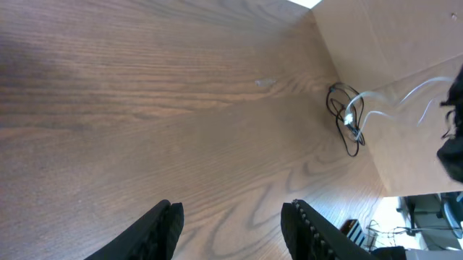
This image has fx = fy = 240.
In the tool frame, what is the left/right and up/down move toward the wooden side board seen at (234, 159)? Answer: right: 0.001 m, down: 0.173 m
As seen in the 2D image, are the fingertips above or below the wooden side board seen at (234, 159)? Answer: below
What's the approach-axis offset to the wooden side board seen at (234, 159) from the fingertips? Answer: 0.303 m
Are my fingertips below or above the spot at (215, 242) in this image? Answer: above
